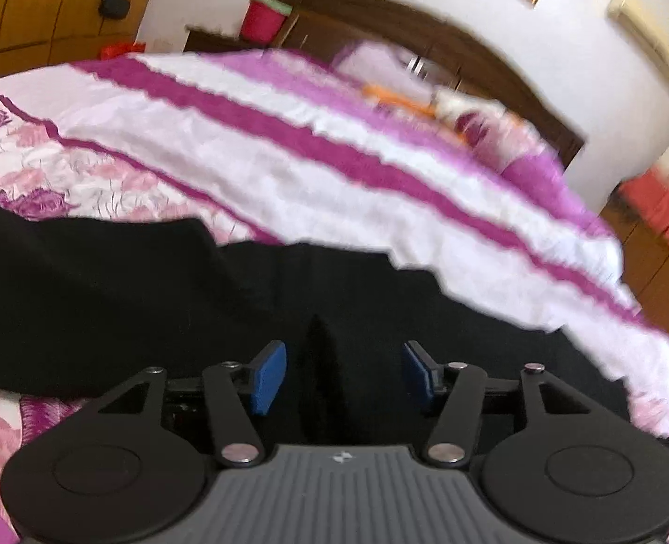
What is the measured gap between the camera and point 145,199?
24.3 centimetres

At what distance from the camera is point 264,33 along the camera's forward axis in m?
1.560

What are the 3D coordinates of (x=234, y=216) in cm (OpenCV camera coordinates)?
(-8.3, -4.6, 27.9)

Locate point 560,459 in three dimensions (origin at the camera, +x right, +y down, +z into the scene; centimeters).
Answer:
(4.3, 3.6, 4.9)

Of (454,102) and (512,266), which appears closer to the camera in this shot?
(512,266)

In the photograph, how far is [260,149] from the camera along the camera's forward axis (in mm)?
390

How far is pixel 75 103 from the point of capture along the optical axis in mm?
320

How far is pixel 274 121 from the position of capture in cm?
55.4

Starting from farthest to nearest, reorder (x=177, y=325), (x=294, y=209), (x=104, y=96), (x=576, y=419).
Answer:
1. (x=104, y=96)
2. (x=294, y=209)
3. (x=177, y=325)
4. (x=576, y=419)

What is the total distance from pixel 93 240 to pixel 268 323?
0.120 m

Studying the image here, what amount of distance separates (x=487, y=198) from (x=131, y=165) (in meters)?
0.655

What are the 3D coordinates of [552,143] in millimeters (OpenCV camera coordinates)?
(1375, -807, 1793)

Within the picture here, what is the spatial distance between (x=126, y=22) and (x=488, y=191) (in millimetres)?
2398

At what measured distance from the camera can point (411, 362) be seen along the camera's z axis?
124mm

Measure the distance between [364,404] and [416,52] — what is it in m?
2.043

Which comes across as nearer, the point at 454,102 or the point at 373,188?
the point at 373,188

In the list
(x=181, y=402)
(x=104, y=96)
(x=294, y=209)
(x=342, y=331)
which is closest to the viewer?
(x=181, y=402)

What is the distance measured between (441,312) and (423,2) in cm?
203.6

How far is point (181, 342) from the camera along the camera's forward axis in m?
0.156

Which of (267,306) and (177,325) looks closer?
(177,325)

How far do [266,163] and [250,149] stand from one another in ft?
0.113

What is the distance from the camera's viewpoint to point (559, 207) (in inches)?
34.79

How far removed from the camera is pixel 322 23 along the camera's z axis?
1.586 meters
